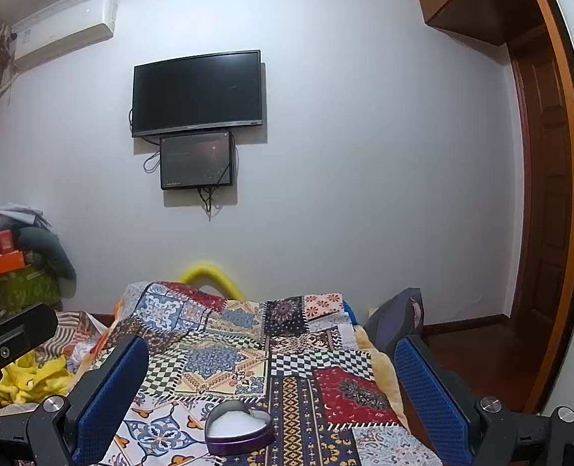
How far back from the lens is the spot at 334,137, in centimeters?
The depth is 162.1 centimeters.
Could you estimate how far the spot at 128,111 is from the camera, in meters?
Around 1.542 meters.
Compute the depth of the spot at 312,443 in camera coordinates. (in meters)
Roughly 0.356 meters from the viewpoint.
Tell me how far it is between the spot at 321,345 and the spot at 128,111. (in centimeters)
The distance is about 161.6 centimeters.
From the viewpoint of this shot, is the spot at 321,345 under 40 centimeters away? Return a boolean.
False
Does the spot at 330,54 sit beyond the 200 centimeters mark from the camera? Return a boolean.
False
